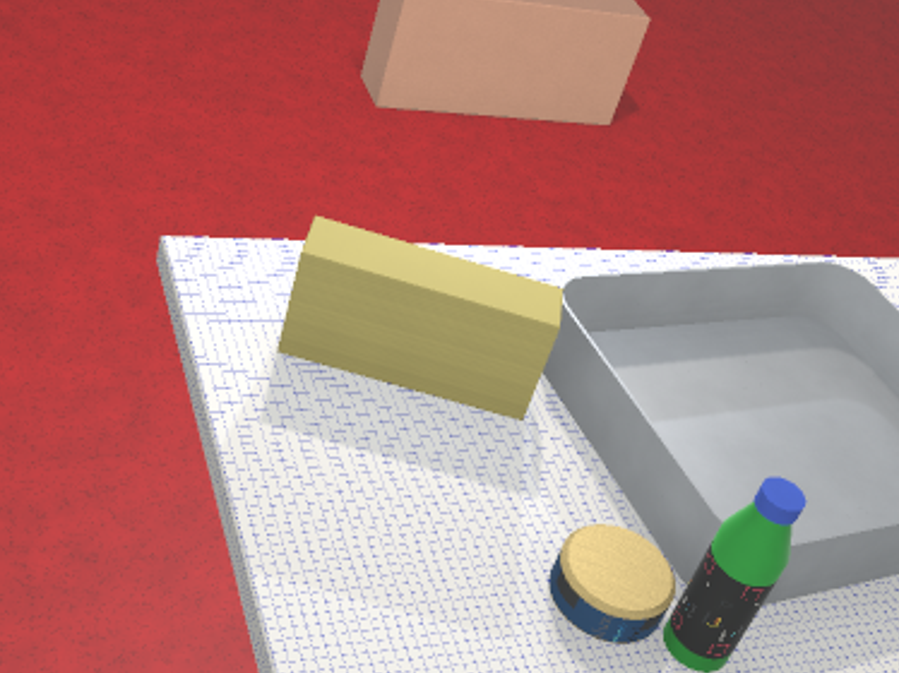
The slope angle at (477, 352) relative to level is 90°.
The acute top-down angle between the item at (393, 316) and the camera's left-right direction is 7°.
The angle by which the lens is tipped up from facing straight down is 53°.
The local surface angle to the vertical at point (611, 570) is 90°.
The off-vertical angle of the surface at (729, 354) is 90°.
